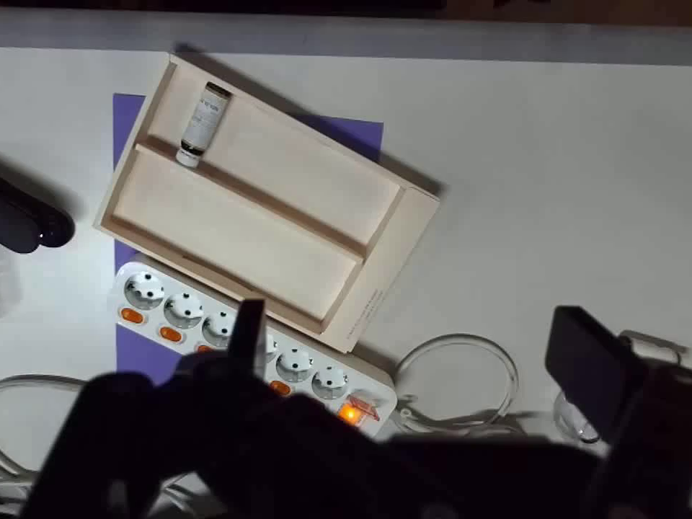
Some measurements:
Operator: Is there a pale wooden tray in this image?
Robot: Yes.
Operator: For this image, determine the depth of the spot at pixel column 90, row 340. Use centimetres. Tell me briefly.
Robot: Roughly 55.9 cm from the viewpoint.
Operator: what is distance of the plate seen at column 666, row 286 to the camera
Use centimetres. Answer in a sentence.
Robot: I don't see the plate anywhere in the frame.
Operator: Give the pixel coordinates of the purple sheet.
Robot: column 151, row 357
